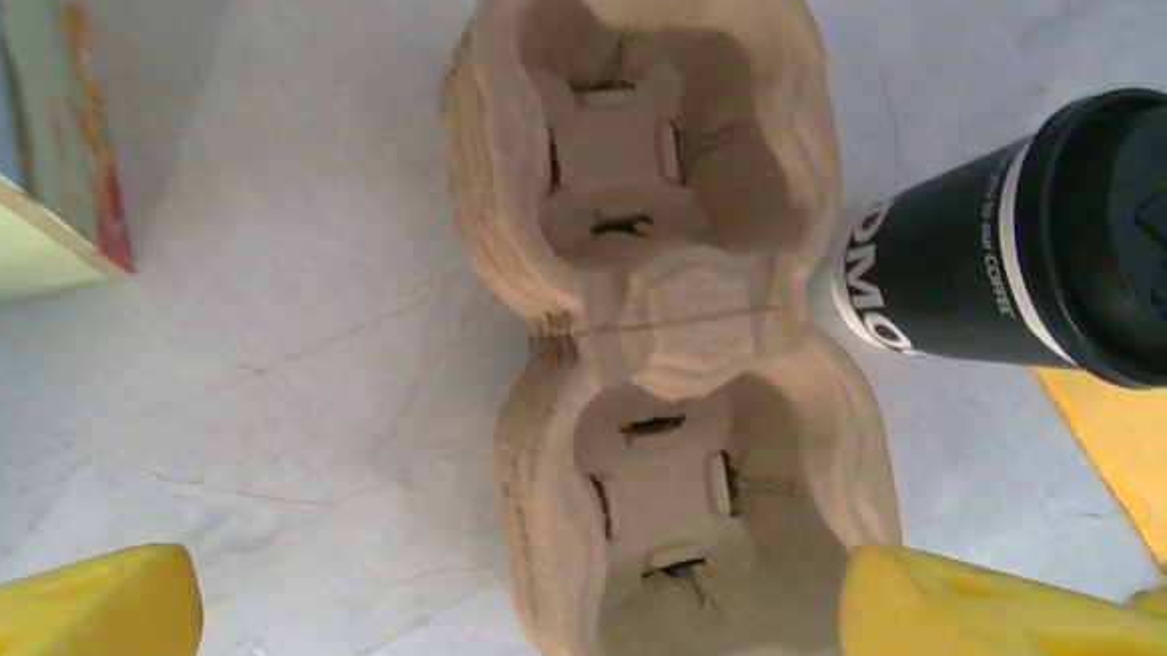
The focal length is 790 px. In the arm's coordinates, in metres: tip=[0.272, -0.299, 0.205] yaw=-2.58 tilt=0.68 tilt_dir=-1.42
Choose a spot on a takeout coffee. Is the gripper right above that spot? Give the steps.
Takeout coffee: pixel (1017, 259)
Spot straight below the gripper: (351, 480)
Offset right in the image ≈ 0.176 m
Offset up in the image ≈ 0.063 m
Image right, in the arm's axes = (cos(yaw), sin(yaw)) = (cos(-2.58), sin(-2.58)) = (-0.846, -0.533)
Image up, in the arm's axes = (-sin(yaw), cos(yaw)) = (0.533, -0.846)
Move = offset right · image right + offset up · image up = 0.176 · (-0.846, -0.533) + 0.063 · (0.533, -0.846) = (-0.115, -0.147) m
Target = tip + move = (0.272, -0.299) + (-0.115, -0.147) = (0.157, -0.446) m
Distance to move = √((-0.115)² + (-0.147)²) = 0.187 m
Lined up (within 0.02 m)? 0.187 ≥ 0.02, so no
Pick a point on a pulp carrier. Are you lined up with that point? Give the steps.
Pulp carrier: pixel (676, 317)
Spot straight below the gripper: (351, 480)
Offset right in the image ≈ 0.074 m
Offset up in the image ≈ 0.046 m
Image right, in the arm's axes = (cos(yaw), sin(yaw)) = (cos(-2.58), sin(-2.58)) = (-0.846, -0.533)
Image up, in the arm's axes = (-sin(yaw), cos(yaw)) = (0.533, -0.846)
Move = offset right · image right + offset up · image up = 0.074 · (-0.846, -0.533) + 0.046 · (0.533, -0.846) = (-0.038, -0.078) m
Target = tip + move = (0.272, -0.299) + (-0.038, -0.078) = (0.234, -0.377) m
Distance to move = √((-0.038)² + (-0.078)²) = 0.087 m
Lined up (within 0.02 m)? 0.087 ≥ 0.02, so no
